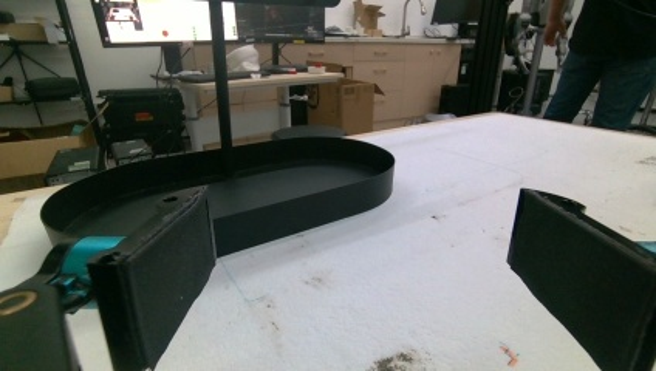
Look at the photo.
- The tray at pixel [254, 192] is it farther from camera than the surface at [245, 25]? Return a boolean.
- False
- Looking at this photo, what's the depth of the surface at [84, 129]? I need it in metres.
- 2.041 m.
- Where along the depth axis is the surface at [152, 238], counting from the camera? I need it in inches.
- 2.6 in.
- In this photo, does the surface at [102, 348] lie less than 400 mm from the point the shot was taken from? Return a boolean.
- True
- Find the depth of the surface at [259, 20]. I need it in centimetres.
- 174.4 cm.
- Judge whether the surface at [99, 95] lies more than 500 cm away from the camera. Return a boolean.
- False
